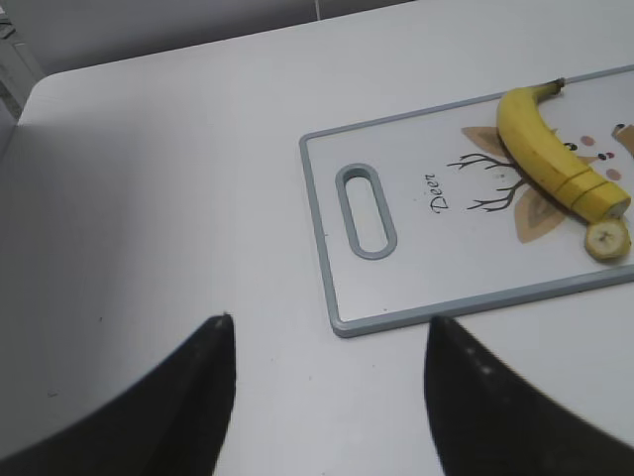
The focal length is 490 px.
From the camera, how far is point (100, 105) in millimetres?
572

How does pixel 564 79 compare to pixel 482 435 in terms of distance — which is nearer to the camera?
pixel 482 435

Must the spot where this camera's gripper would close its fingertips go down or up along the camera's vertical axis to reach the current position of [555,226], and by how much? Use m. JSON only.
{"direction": "up", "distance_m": 0.028}

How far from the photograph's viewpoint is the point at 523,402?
0.080 m

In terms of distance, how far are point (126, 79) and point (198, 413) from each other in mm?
586

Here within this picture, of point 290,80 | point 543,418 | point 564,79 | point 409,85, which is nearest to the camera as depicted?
point 543,418

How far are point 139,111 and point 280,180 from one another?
21.2 centimetres

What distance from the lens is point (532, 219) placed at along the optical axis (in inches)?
15.05

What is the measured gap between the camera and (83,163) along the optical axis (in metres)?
0.512

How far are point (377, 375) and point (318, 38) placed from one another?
420mm

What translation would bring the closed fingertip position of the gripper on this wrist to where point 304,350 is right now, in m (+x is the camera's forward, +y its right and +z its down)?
(0.228, -0.011, 0.060)

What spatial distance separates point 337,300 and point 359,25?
383mm

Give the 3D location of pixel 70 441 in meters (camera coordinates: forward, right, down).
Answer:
(0.069, -0.034, 0.031)

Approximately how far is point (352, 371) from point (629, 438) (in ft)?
0.551

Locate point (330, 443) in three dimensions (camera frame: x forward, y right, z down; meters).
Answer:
(0.309, 0.008, 0.140)

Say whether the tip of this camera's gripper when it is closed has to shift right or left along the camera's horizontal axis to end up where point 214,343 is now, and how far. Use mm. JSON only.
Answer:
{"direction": "left", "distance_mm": 24}

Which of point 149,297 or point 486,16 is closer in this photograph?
point 149,297

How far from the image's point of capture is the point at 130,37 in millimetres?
628

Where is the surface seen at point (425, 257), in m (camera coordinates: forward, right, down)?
(0.375, 0.083, 0.028)

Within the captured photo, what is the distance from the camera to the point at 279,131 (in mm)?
499

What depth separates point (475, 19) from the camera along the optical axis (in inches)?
22.40

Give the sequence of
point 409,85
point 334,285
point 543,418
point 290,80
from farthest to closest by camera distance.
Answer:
point 290,80, point 409,85, point 334,285, point 543,418

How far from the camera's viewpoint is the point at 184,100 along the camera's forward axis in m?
0.555

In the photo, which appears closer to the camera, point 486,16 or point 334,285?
point 334,285

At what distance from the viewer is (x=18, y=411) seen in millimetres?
353

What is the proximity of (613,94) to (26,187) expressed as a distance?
579mm

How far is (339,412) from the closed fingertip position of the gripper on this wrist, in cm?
21.9
